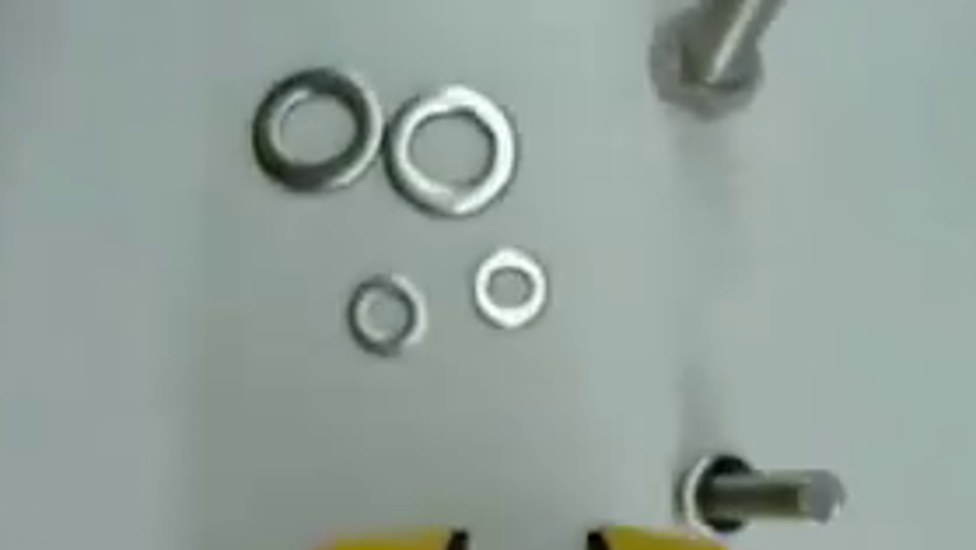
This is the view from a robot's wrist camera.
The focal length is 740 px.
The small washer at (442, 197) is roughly 34 mm across.
